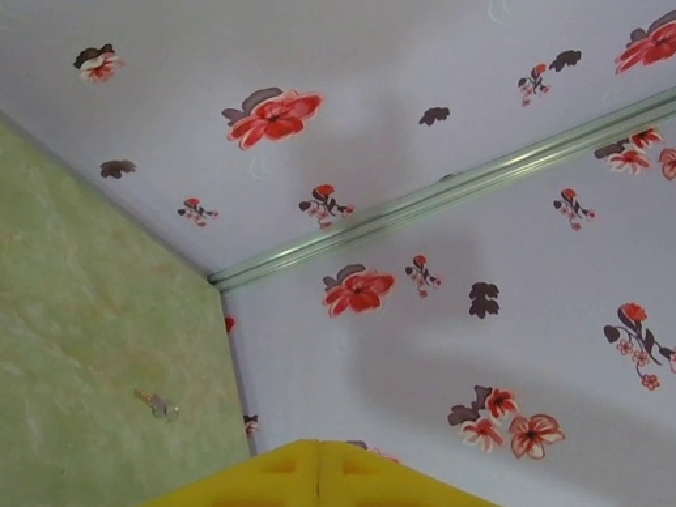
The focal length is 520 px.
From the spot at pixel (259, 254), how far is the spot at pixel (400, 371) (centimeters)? 30.4 centimetres
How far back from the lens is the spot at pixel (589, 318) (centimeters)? 72.9 centimetres
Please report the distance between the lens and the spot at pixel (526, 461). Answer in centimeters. 67.2 centimetres
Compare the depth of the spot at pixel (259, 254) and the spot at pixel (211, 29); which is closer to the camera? The spot at pixel (211, 29)
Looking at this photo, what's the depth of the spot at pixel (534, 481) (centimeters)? 66.0 centimetres
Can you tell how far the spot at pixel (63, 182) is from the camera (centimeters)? 52.4 centimetres
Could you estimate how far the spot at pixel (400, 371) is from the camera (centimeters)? 76.0 centimetres
